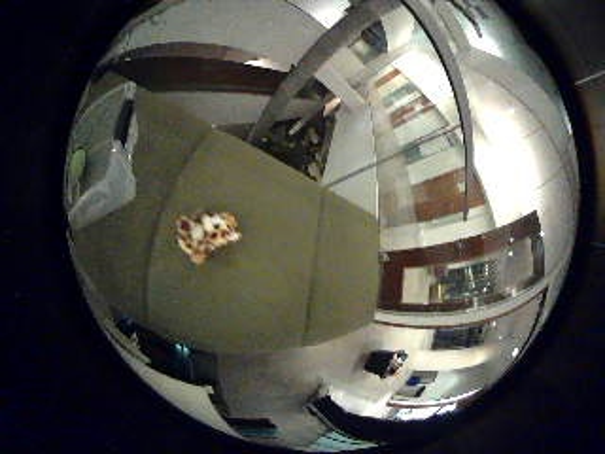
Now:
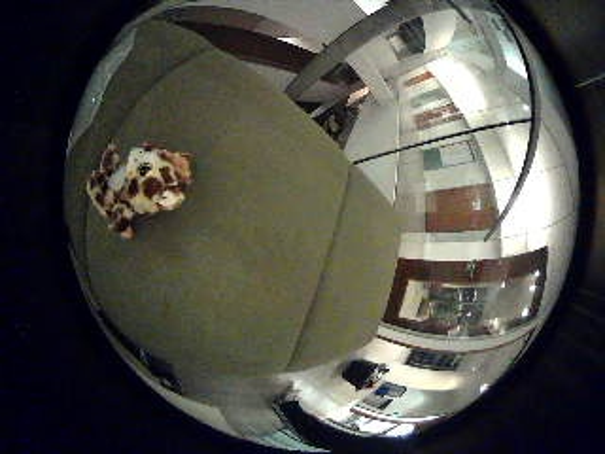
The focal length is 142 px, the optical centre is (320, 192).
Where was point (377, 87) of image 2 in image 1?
[347, 96]
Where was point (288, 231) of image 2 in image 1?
[287, 245]
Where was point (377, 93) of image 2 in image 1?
[348, 101]
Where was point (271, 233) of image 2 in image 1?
[278, 248]
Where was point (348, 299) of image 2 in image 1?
[340, 286]
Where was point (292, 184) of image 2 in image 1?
[284, 217]
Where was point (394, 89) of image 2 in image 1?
[364, 94]
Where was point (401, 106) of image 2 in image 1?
[374, 109]
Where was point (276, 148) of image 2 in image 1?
[271, 198]
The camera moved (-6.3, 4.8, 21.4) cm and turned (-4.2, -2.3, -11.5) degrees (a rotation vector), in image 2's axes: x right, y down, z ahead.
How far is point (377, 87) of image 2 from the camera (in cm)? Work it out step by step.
In image 1: (347, 96)
Lens distortion: too large to triangulate
Estimated depth ≈ 360.1 cm
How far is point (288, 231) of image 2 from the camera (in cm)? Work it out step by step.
In image 1: (287, 245)
Lens distortion: small
With the camera's turn undone = (287, 245) rotated by (4.2, 2.3, 11.5) degrees = (285, 226)
Disparity in y = 226 − 231 = -5 px, too small to triangulate
Estimated depth ≈ 28.8 cm
